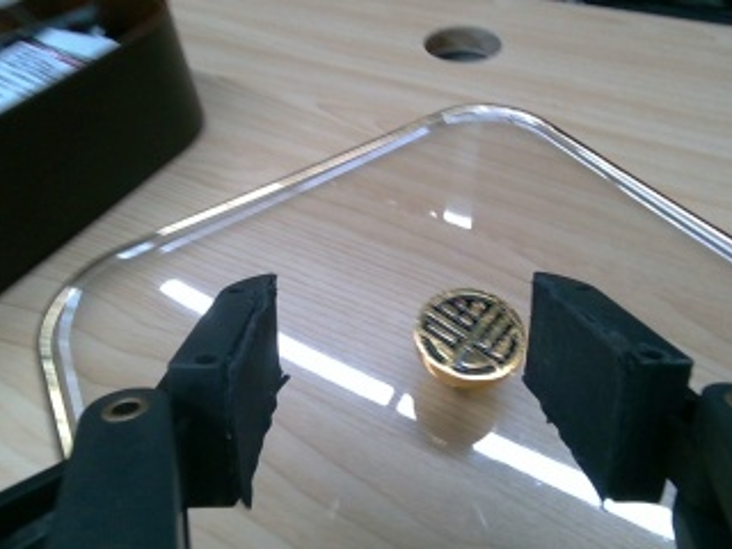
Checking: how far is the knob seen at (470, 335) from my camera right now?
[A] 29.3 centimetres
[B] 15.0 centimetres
B

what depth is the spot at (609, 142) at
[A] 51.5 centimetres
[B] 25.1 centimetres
B

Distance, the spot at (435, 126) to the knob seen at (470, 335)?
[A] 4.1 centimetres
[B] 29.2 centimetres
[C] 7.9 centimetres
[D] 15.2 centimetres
D

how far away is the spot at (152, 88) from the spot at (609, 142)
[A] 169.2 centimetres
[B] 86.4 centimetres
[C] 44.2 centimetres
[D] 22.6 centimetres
D

